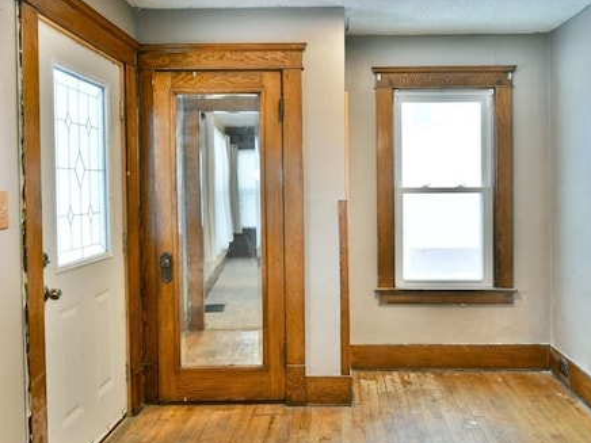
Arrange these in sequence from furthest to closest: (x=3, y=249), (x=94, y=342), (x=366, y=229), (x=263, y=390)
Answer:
(x=366, y=229) > (x=263, y=390) > (x=94, y=342) > (x=3, y=249)

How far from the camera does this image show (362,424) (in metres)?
3.01

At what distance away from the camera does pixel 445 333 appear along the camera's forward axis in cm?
390

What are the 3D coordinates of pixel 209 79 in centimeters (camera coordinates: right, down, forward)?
(-51, -85, 330)

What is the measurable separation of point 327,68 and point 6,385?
90.0 inches

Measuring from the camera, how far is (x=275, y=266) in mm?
3298

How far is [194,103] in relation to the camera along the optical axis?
333 centimetres

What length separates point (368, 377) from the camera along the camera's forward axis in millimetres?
3804

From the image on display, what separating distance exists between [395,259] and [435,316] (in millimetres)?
508

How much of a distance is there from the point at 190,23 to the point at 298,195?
3.97ft

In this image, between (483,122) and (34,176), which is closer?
(34,176)

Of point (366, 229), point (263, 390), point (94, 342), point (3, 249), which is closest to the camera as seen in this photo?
point (3, 249)

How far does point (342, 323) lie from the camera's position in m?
3.28

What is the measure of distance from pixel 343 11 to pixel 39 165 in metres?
1.92

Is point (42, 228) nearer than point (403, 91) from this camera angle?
Yes

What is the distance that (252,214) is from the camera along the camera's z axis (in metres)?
3.33

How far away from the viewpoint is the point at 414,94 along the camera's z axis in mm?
3872

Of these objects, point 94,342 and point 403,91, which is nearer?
point 94,342

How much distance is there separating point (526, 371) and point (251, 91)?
269 centimetres

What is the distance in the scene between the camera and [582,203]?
330cm

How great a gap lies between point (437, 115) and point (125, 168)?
2.16 m

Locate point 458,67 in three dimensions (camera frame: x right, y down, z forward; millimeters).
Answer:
(1152, -1089, 3804)

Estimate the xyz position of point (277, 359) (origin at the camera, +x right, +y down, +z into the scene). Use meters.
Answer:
(-0.11, 0.83, 3.32)
